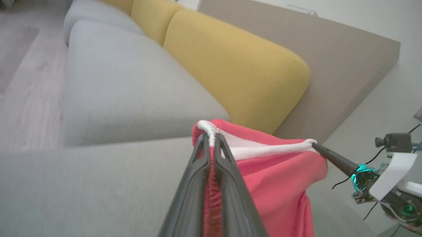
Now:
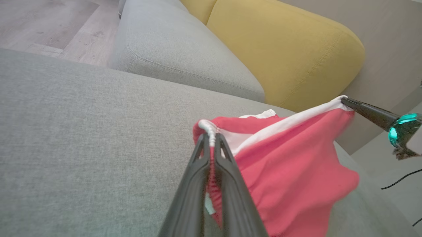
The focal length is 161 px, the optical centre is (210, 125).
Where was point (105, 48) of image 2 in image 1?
[53, 84]
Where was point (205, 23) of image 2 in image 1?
[162, 44]
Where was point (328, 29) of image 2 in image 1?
[276, 56]
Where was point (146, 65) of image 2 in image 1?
[107, 123]
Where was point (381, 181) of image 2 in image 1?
[339, 174]
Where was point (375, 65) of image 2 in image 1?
[319, 80]
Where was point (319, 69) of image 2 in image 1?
[274, 93]
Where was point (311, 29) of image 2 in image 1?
[262, 57]
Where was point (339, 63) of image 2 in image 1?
[290, 85]
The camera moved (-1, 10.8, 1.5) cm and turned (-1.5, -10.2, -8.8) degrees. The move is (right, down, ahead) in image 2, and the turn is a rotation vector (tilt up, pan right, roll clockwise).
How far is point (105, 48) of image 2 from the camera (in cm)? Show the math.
In image 1: (53, 84)
Lens distortion: too large to triangulate
Depth by eye ≈ 101.6 cm
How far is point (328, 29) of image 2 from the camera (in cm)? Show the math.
In image 1: (276, 56)
Lens distortion: too large to triangulate
Depth by eye ≈ 56.2 cm
